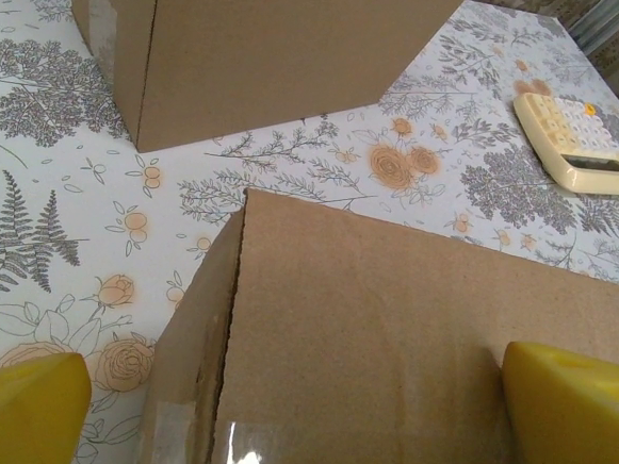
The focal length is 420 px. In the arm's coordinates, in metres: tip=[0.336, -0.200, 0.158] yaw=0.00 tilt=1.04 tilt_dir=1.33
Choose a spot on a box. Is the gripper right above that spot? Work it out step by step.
Box: at (212, 49)
Where the gripper would land: (289, 369)
Gap right in the image ≈ -0.019 m
Gap up in the image ≈ 0.169 m
Image right, in the arm's axes = (cos(yaw), sin(yaw)) = (cos(0.00), sin(0.00)) = (1.000, 0.000)
Image up, in the arm's axes = (-sin(yaw), cos(yaw)) = (0.000, 1.000)
Move = gap right · image right + gap up · image up = -0.019 · (1.000, 0.000) + 0.169 · (0.000, 1.000) = (-0.019, 0.169) m
New position = tip + move = (0.336, -0.200) + (-0.019, 0.169) = (0.317, -0.031) m
Distance to move = √((-0.019)² + 0.169²) = 0.170 m
Lined up (within 0.02 m)? 0.170 ≥ 0.02, so no
